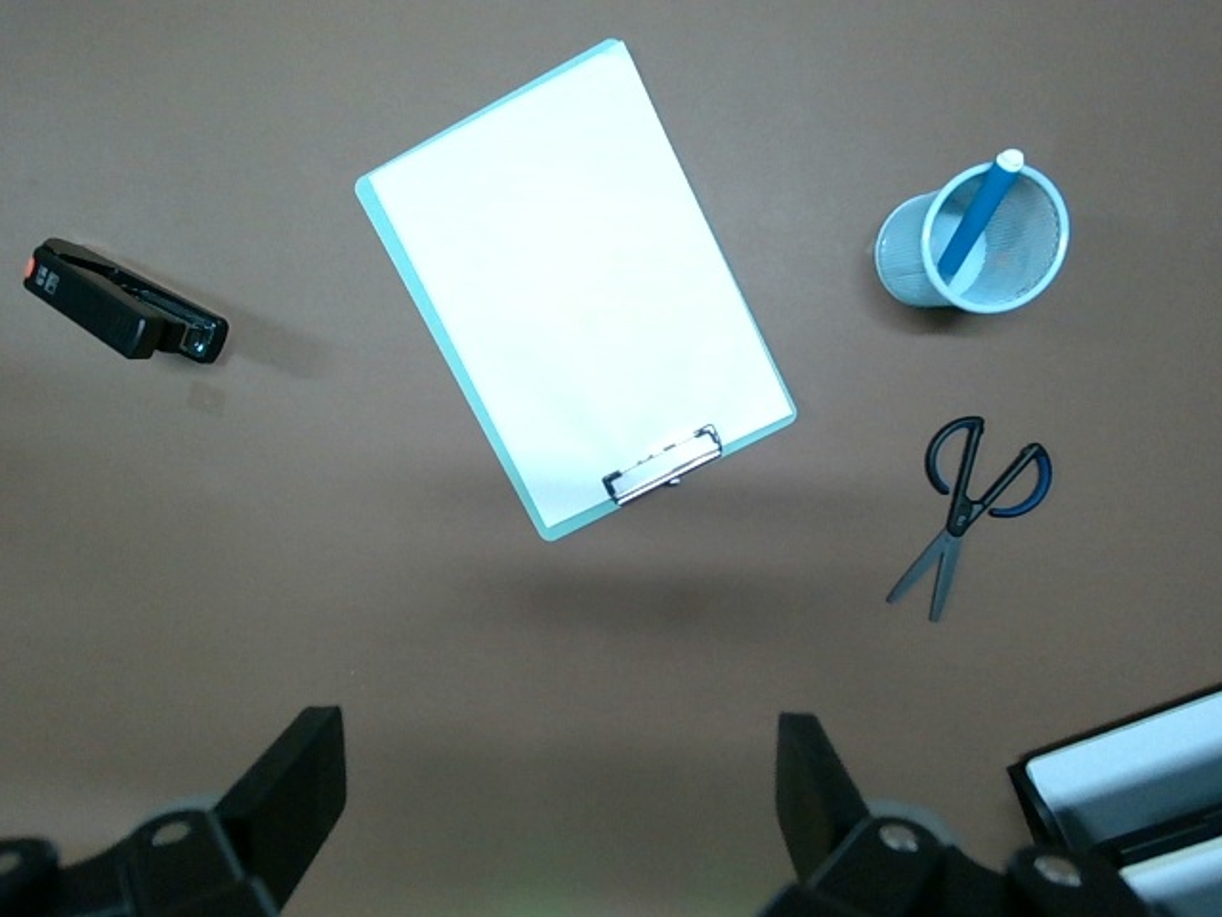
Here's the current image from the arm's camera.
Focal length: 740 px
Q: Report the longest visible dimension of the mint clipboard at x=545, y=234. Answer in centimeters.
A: 30.7 cm
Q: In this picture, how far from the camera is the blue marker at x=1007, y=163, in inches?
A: 16.7 in
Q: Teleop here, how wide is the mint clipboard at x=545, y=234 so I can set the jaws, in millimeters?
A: 218 mm
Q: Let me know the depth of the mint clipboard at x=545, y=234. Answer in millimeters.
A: 548 mm
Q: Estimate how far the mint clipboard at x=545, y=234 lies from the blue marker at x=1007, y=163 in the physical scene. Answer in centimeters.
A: 30.5 cm
